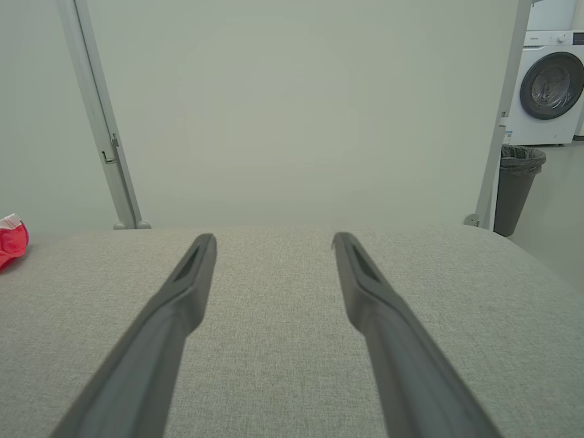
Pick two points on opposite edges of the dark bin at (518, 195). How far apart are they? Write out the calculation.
Real span: about 26.4 cm
Edges: (516, 224), (524, 147)
Apparent span = sqrt((524 - 516)^2 + (224 - 147)^2) = 77 px
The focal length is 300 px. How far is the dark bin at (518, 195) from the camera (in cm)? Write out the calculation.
Distance from the camera = focal length * real span / apparent span = 300 * 26.4 / 77 = 102.9 cm
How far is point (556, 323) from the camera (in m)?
0.259
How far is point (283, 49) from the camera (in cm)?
63.7
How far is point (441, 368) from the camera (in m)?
0.061
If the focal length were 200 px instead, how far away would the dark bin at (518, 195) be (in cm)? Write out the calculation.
Distance from the camera = focal length * real span / apparent span = 200 * 26.4 / 77 = 68.6 cm
